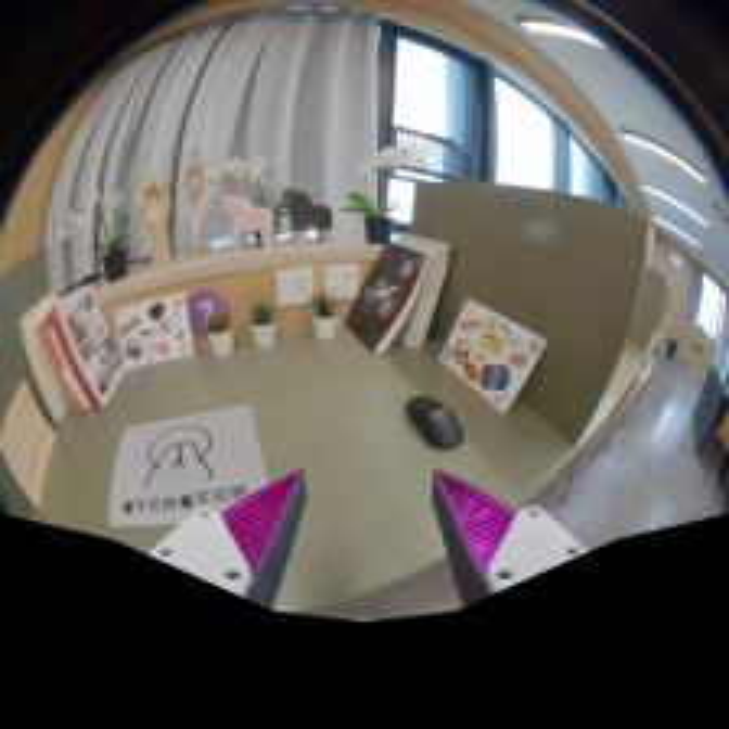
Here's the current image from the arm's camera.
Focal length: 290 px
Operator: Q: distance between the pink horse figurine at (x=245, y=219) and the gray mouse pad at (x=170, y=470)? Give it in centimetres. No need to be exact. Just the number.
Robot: 57
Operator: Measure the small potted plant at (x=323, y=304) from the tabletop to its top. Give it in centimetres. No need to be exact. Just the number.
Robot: 10
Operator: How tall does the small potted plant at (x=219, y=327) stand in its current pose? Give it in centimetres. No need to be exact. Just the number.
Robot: 8
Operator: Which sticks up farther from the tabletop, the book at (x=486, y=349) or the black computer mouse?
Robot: book
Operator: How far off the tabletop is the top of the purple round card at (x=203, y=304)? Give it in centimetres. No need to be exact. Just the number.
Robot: 13
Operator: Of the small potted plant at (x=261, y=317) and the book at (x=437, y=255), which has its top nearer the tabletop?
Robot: small potted plant
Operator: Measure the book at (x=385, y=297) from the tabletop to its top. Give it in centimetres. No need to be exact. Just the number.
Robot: 20
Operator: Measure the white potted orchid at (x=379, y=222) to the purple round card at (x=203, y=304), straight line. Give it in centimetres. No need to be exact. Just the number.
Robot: 48
